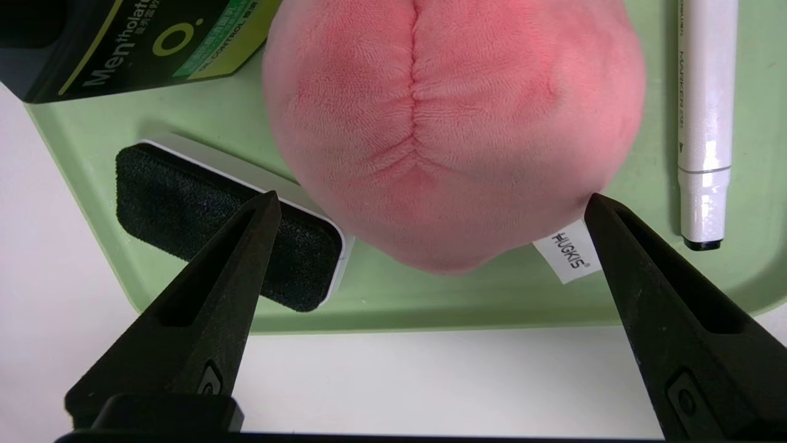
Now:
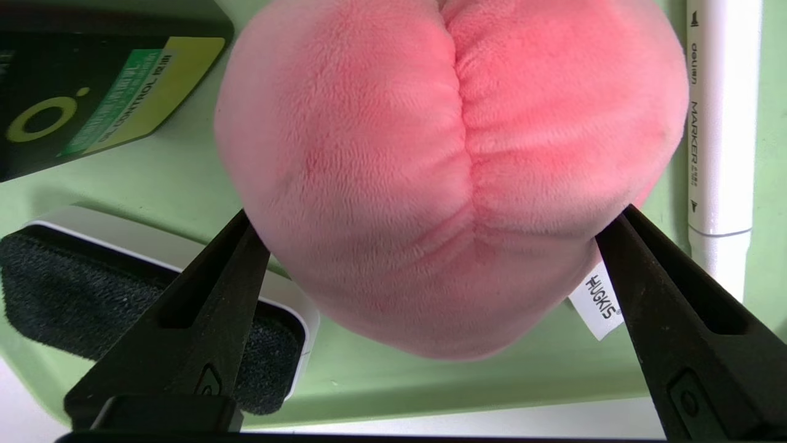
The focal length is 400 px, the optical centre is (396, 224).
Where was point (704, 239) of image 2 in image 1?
[688, 176]
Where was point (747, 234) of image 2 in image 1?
[727, 172]
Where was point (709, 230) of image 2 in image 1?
[693, 167]
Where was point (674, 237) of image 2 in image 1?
[666, 181]
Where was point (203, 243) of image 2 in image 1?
[265, 170]
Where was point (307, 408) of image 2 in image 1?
[339, 322]
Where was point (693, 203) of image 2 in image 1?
[681, 144]
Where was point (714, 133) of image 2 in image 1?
[696, 78]
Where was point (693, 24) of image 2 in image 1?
out of view
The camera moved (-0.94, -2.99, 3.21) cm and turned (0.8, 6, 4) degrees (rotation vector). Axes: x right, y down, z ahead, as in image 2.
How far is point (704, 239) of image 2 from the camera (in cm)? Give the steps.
In image 1: (688, 176)
Lens distortion: small
Corrected for the turn = (688, 176) rotated by (-0.8, -6, -4) degrees = (624, 167)
Disparity in x = 624 − 704 = -80 px
Pixels from centre = 624 − 396 = 228 px
Depth = (focal length × move right − pixels from centre × move ahead) ÷ disparity = (400 × (-0.94) − 228 × 3.21) ÷ (-80) = (-376 − 731.88) ÷ (-80) = -1107.88 ÷ (-80) = 13.8 cm
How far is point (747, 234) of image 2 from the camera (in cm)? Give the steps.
In image 1: (727, 172)
Lens distortion: small
Corrected for the turn = (727, 172) rotated by (-0.8, -6, -4) degrees = (658, 162)
Disparity in x = 658 − 747 = -89 px
Pixels from centre = 658 − 396 = 262 px
Depth = (focal length × move right − pixels from centre × move ahead) ÷ disparity = (400 × (-0.94) − 262 × 3.21) ÷ (-89) = (-376 − 841.02) ÷ (-89) = -1217.02 ÷ (-89) = 13.7 cm
